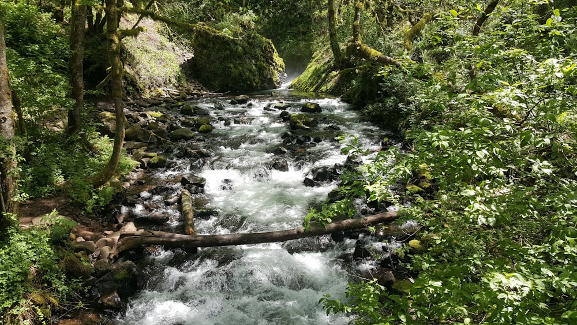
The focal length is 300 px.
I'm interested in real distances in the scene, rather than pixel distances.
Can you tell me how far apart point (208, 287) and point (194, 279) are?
34 centimetres

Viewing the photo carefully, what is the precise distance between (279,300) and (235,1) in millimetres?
29516

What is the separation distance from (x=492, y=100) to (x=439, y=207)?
222 centimetres

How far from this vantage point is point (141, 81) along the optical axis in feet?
55.9

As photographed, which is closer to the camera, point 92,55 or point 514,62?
point 514,62

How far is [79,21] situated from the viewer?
6758 millimetres

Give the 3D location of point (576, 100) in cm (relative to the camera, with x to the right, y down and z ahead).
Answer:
(287, -62, 301)

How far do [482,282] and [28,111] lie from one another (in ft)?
26.5

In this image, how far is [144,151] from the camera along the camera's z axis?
414 inches

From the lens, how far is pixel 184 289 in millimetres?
4953

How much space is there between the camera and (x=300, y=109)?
1603 cm

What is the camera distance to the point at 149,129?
39.2 feet

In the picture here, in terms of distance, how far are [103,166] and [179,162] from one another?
9.52 feet

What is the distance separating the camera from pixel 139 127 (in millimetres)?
11578

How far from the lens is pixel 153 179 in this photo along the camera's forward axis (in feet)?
29.1

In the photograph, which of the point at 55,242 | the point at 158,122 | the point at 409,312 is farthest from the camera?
the point at 158,122

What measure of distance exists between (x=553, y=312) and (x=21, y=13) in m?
11.8

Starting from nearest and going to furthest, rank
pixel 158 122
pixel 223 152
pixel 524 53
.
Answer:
pixel 524 53 < pixel 223 152 < pixel 158 122

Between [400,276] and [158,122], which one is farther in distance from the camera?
[158,122]

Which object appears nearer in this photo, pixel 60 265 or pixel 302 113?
pixel 60 265

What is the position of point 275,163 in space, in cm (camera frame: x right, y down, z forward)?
(-41, 2, 961)

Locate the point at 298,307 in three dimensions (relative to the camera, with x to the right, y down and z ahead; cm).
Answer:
(16, 223, 464)

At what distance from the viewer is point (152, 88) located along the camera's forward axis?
17.9m
